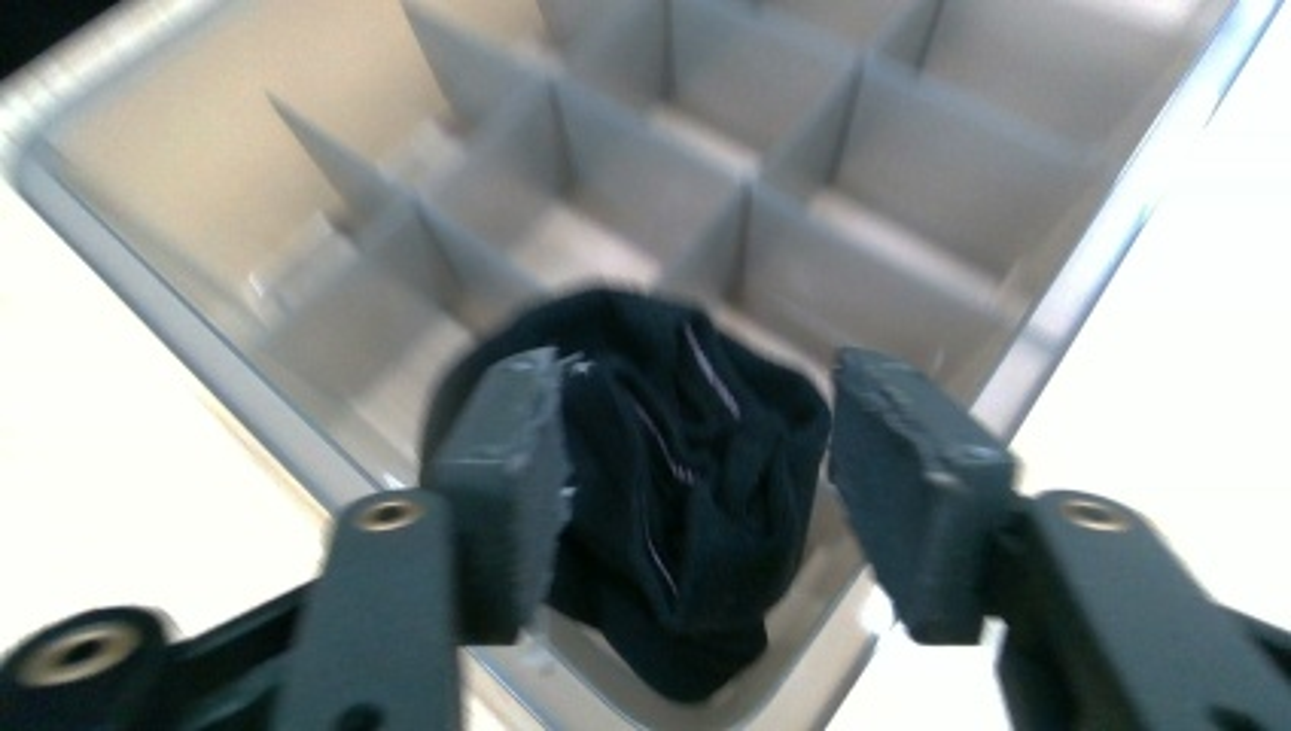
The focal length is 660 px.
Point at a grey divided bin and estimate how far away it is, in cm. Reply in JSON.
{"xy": [348, 175], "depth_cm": 21.8}
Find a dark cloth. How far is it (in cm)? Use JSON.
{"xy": [695, 421], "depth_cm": 12.6}
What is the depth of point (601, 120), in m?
0.20
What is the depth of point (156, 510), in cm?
20.8
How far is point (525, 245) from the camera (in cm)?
23.8
